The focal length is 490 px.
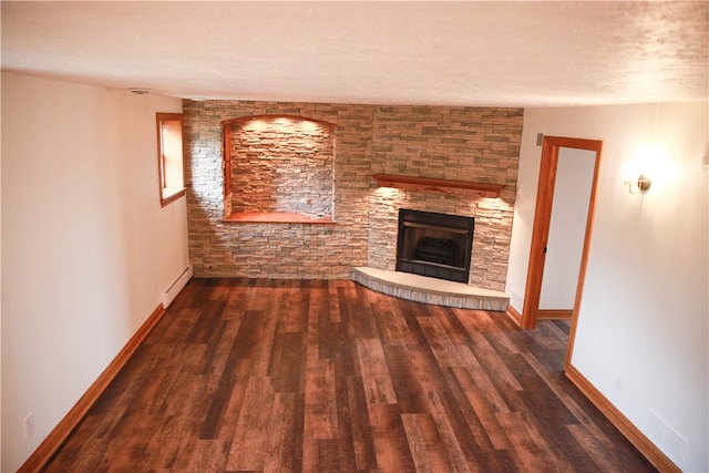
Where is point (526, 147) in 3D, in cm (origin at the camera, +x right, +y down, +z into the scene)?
(189, -97, 540)

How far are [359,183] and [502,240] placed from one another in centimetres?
193

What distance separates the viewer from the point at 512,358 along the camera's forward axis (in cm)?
462

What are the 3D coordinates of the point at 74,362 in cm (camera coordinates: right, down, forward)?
(-191, 86, 338)

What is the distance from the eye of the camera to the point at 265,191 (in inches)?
274

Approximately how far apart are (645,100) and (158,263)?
4555 mm

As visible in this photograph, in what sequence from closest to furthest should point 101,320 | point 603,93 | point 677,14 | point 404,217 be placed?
point 677,14
point 603,93
point 101,320
point 404,217

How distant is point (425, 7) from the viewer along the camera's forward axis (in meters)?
0.79

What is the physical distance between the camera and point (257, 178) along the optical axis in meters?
6.92

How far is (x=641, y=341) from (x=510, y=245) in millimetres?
2499

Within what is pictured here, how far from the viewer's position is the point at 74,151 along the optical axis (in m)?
3.35

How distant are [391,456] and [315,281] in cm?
366

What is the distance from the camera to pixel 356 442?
129 inches

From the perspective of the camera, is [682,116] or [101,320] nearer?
[682,116]

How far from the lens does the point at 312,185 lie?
22.8 feet

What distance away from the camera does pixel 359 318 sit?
215 inches

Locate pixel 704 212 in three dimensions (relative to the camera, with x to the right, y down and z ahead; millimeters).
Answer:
(2002, -140, 2828)

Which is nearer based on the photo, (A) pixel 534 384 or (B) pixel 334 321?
(A) pixel 534 384

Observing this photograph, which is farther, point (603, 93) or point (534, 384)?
point (534, 384)

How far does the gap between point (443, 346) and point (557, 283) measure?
1626 mm

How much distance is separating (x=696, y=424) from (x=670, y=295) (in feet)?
2.47

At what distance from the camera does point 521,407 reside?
3777 mm

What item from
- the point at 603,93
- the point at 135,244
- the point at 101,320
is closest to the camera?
the point at 603,93
